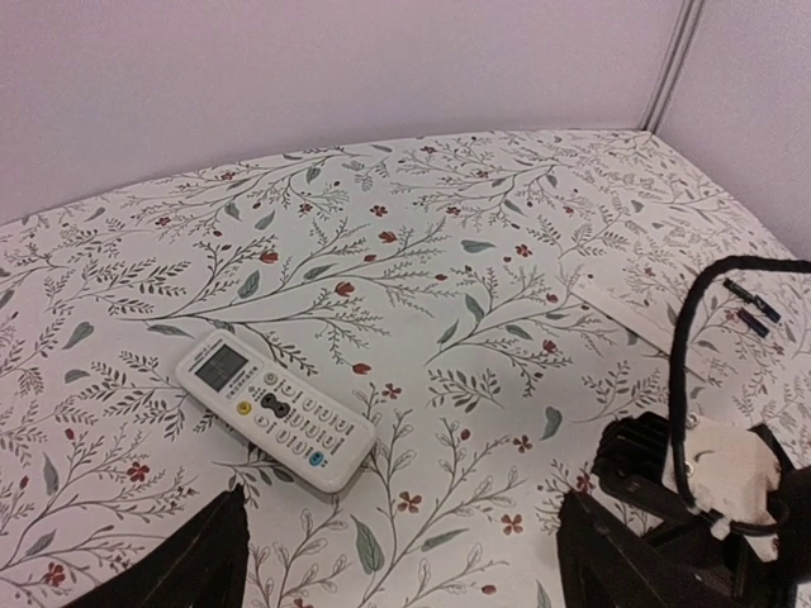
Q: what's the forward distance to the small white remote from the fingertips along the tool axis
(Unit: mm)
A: Approximately 116 mm.
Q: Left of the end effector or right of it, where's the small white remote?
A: Left.
